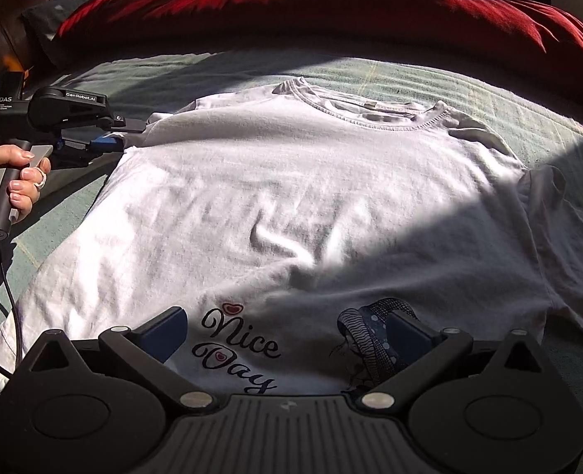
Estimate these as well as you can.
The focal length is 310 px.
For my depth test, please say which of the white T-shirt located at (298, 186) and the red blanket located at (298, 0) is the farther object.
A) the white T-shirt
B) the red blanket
B) the red blanket
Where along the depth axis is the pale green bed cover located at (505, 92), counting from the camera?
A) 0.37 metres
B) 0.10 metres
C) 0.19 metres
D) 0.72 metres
A) 0.37 metres
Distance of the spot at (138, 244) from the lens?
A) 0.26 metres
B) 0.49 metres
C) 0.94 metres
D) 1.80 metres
A) 0.26 metres
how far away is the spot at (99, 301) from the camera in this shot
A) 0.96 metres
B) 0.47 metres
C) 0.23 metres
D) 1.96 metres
C) 0.23 metres
